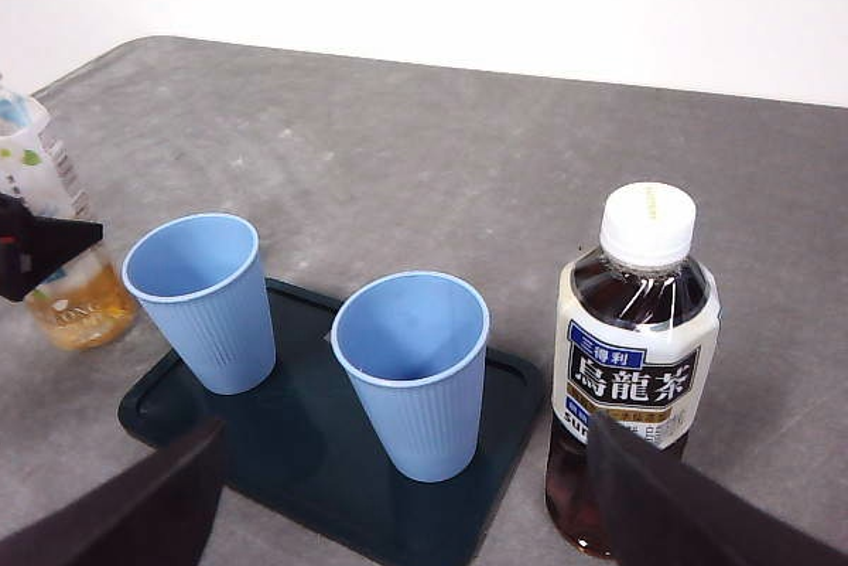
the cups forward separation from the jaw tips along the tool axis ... 23.9 centimeters
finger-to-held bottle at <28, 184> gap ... 35.6 centimeters
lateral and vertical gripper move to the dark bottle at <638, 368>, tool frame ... 8.6 centimeters to the right and 4.5 centimeters down
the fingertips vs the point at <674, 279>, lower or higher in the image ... lower
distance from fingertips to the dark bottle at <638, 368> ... 14.5 centimeters
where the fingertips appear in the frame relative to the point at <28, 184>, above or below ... below
